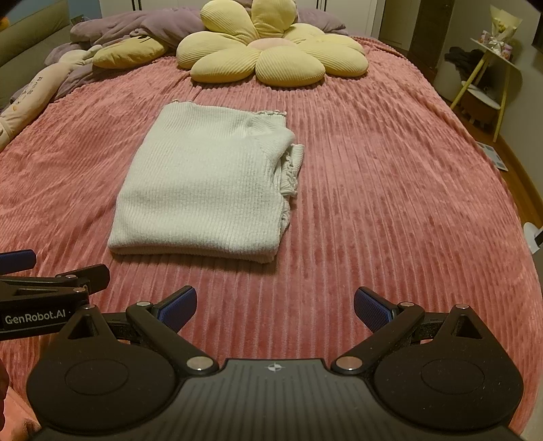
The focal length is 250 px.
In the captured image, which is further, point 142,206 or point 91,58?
point 91,58

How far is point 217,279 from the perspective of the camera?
9.29 inches

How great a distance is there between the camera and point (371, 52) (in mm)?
699

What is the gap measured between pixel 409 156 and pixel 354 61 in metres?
0.322

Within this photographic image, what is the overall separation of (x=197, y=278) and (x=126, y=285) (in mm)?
79

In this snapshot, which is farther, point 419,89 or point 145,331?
point 419,89

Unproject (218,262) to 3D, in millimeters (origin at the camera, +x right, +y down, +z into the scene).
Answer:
(-55, 33, 245)

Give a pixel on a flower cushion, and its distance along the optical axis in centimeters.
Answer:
[268, 51], 48.1 centimeters

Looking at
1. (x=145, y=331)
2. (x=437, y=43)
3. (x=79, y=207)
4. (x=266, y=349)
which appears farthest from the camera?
(x=437, y=43)

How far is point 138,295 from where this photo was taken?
0.220 meters

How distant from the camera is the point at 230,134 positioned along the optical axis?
13.60 inches

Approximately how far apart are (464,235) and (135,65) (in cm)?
97.1

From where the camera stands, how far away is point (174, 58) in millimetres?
644

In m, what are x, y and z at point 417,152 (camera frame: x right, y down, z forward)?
(0.238, -0.128, 0.359)

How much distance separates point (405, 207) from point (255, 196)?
7.36 inches

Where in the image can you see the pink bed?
(391,190)

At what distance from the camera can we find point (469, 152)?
368 millimetres

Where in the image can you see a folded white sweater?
[204, 184]

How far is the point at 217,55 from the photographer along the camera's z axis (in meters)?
0.471

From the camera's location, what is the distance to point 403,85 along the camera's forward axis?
49.7cm
